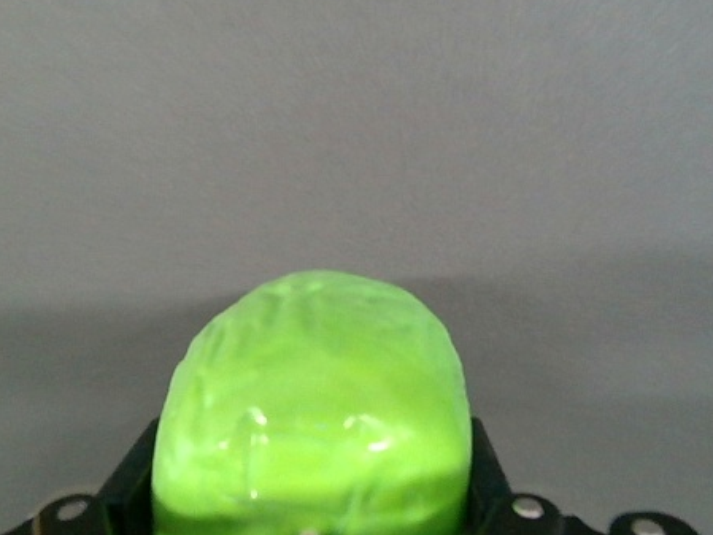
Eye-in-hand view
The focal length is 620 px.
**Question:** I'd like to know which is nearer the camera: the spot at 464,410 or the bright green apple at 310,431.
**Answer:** the bright green apple at 310,431

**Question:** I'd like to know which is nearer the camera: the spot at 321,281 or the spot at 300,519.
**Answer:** the spot at 300,519

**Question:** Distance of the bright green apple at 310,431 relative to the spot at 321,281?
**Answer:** 1.9 inches

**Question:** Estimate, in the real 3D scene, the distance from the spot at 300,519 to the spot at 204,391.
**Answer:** 1.2 inches

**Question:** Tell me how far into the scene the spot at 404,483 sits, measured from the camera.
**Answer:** 4.7 inches

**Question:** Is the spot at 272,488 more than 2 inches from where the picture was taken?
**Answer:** yes

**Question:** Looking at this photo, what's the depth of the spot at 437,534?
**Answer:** 4.9 inches

